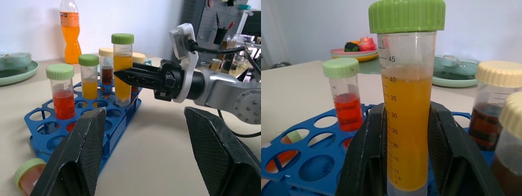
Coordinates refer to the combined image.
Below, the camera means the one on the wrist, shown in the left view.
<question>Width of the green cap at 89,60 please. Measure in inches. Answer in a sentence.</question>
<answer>The span of the green cap at 89,60 from edge to edge is 1.3 inches.</answer>
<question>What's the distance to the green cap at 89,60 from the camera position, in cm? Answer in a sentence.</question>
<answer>The green cap at 89,60 appears at a camera distance of 25.5 centimetres.</answer>
